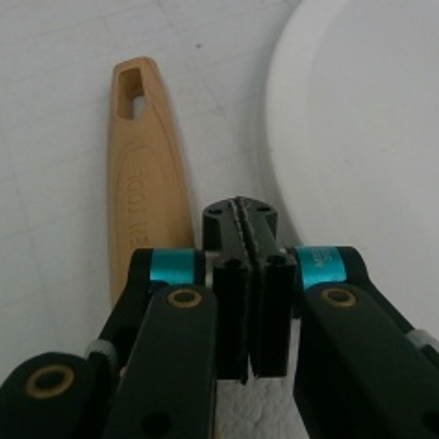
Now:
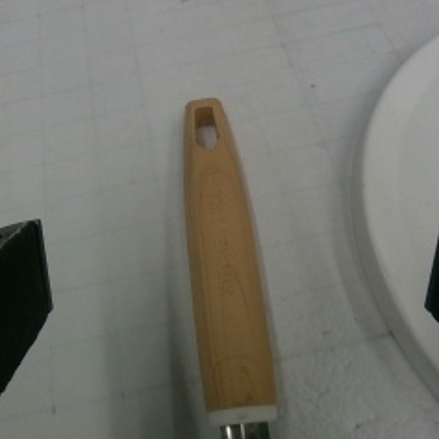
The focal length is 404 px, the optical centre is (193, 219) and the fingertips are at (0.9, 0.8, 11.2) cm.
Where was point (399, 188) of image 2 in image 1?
[310, 147]
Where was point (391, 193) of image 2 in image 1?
[303, 154]
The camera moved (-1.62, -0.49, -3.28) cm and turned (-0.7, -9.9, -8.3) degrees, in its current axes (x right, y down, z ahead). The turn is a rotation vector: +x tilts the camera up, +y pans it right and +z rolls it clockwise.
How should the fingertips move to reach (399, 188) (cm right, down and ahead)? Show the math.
In image 1: (310, 147)
Lens distortion: small
With the camera's turn undone = (310, 147) rotated by (0.7, 9.9, 8.3) degrees = (401, 161)
Shift in y = 161 − 188 = -27 px
Pixels from centre = 161 − 219 = -58 px
Depth = (focal length × move down − pixels from centre × move ahead) ÷ shift = (404 × (-0.49) − (-58) × (-3.28)) ÷ (-27) = (-197.96 − 190.24) ÷ (-27) = -388.2 ÷ (-27) = 14.4 cm
Right of the camera = (x − centre x) × depth ÷ focal length = (399 − 193) × 14.4 ÷ 404 = 7.3 cm
Down from the camera = (y − centre y) × depth ÷ focal length = (188 − 219) × 14.4 ÷ 404 = -1.1 cm
Offset = (right, down, depth) − fingertips = (7.3, -1.1, 14.4) − (0.9, 0.8, 11.2) = (6.4, -1.9, 3.2) cm
Would closing now pinch that exact spot? no
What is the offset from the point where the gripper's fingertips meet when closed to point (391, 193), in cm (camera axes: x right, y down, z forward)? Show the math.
In image 1: (303, 154)
Lens distortion: small
With the camera's turn undone = (303, 154) rotated by (0.7, 9.9, 8.3) degrees = (392, 167)
Shift in y = 167 − 193 = -26 px
Pixels from centre = 167 − 219 = -52 px
Depth = (focal length × move down − pixels from centre × move ahead) ÷ shift = (404 × (-0.49) − (-52) × (-3.28)) ÷ (-26) = (-197.96 − 170.56) ÷ (-26) = -368.52 ÷ (-26) = 14.2 cm
Right of the camera = (x − centre x) × depth ÷ focal length = (391 − 193) × 14.2 ÷ 404 = 7.0 cm
Down from the camera = (y − centre y) × depth ÷ focal length = (193 − 219) × 14.2 ÷ 404 = -0.9 cm
Offset = (right, down, depth) − fingertips = (7.0, -0.9, 14.2) − (0.9, 0.8, 11.2) = (6.1, -1.7, 3.0) cm
Would closing now pinch that exact spot? no
